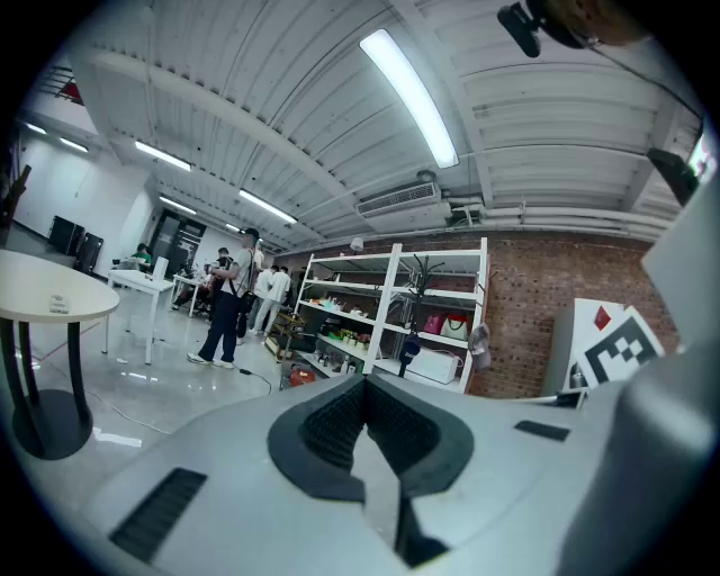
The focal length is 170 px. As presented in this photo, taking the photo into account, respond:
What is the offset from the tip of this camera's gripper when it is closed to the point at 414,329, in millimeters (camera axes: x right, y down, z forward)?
(444, 302, 1366)

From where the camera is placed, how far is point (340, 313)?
2.425m

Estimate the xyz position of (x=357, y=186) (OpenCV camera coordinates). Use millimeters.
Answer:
(-114, -1649, 2453)

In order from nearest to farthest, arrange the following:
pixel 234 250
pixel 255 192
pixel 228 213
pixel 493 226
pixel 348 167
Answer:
1. pixel 493 226
2. pixel 348 167
3. pixel 255 192
4. pixel 228 213
5. pixel 234 250

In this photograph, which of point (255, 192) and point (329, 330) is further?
point (255, 192)

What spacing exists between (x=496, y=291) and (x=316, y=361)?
271.6 centimetres

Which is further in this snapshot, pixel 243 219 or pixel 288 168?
pixel 243 219

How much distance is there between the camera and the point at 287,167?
88.42 inches

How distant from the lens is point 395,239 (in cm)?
301.6

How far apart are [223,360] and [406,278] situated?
2.795 meters

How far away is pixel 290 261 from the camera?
5815 millimetres

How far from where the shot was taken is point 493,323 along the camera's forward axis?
1.670 metres

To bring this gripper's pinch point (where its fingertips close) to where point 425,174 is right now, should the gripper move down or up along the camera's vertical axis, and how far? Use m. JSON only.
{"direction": "up", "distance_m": 1.224}

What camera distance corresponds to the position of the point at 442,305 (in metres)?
2.120

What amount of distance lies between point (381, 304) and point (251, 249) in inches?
67.73

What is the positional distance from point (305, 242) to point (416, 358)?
521.8cm

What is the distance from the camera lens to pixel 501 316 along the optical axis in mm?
1630

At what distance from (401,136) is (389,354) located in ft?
9.204

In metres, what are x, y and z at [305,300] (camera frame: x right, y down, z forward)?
(-1.175, 0.224, 3.281)

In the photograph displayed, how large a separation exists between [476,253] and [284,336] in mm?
2672

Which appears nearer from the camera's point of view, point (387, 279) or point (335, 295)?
point (387, 279)

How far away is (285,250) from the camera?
628.1cm

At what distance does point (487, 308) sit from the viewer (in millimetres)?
1750

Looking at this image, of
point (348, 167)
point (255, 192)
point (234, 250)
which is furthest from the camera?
point (234, 250)

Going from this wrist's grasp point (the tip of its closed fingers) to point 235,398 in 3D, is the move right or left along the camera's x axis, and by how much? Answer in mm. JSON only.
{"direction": "left", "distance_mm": 1206}

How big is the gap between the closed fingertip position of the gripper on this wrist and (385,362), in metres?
1.933

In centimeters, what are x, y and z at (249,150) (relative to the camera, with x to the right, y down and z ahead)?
(-178.7, -217.3, 188.6)
